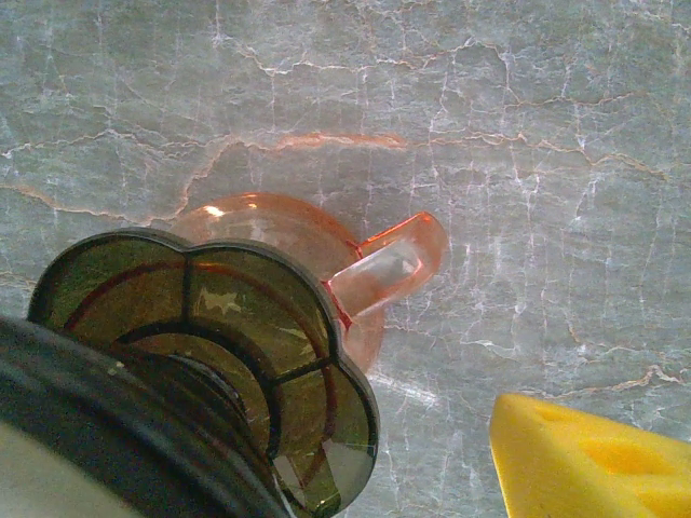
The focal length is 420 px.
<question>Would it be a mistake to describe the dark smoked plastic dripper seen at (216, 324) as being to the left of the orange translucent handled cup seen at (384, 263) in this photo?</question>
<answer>no</answer>
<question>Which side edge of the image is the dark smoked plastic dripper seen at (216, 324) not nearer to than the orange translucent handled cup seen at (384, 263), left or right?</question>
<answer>right</answer>
